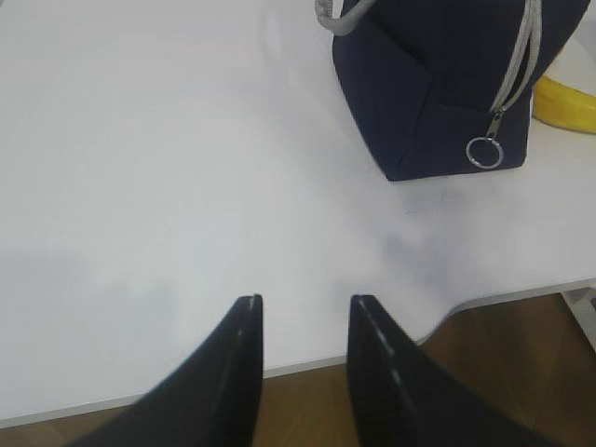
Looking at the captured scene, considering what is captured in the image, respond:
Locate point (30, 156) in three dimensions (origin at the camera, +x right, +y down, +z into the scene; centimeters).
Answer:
(-26.1, -5.0, 45.1)

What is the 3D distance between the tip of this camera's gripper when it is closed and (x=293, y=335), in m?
0.242

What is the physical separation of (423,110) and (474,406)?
325 mm

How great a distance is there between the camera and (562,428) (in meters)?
1.028

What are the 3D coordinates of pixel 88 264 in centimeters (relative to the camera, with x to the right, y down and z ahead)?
(-17.5, 4.6, 38.4)

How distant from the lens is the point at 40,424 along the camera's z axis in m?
0.319

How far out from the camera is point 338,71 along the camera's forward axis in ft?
1.621

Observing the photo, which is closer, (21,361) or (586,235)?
(21,361)

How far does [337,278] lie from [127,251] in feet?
0.590

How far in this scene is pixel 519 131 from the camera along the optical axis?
0.420m

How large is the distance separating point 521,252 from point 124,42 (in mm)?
504

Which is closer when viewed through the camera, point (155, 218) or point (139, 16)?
point (155, 218)

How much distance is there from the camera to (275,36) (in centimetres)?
58.8

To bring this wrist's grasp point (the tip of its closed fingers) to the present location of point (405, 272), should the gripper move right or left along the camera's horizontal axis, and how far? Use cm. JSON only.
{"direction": "right", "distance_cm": 8.8}

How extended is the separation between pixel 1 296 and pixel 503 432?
0.401 meters

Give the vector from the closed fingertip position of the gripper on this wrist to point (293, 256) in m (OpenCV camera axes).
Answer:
(-0.006, 0.010, 0.273)

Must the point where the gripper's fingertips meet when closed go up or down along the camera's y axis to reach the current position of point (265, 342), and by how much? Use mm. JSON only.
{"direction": "down", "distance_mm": 70}

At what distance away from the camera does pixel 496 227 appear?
0.416m

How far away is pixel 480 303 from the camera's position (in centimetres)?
37.4

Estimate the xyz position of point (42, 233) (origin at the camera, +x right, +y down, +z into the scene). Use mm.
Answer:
(-221, 22, 400)

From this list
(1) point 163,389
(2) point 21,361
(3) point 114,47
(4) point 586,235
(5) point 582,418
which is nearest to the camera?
(1) point 163,389

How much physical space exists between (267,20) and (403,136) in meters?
0.313

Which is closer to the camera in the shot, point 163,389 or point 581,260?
point 163,389

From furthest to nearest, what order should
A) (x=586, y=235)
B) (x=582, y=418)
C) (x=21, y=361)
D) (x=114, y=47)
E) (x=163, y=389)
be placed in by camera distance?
(x=582, y=418), (x=114, y=47), (x=586, y=235), (x=21, y=361), (x=163, y=389)

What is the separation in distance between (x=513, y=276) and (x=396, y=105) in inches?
6.84

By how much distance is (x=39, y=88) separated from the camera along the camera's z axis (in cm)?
51.3

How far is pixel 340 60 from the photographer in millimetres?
476
